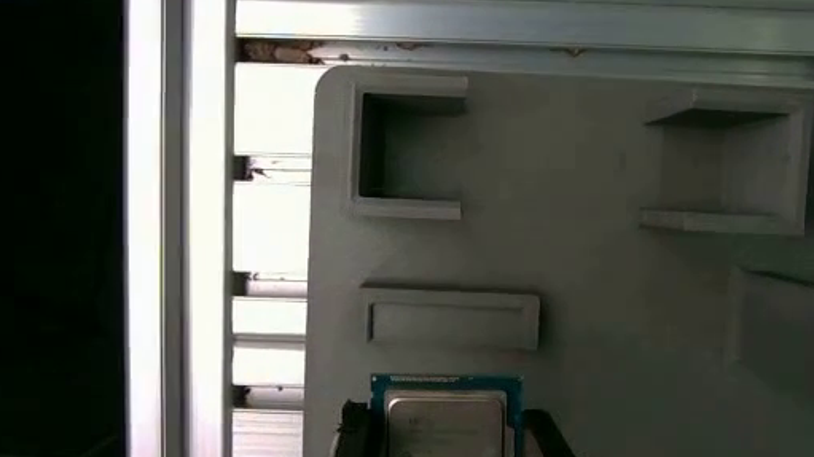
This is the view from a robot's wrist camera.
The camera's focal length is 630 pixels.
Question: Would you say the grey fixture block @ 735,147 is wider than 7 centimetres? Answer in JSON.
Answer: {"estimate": false}

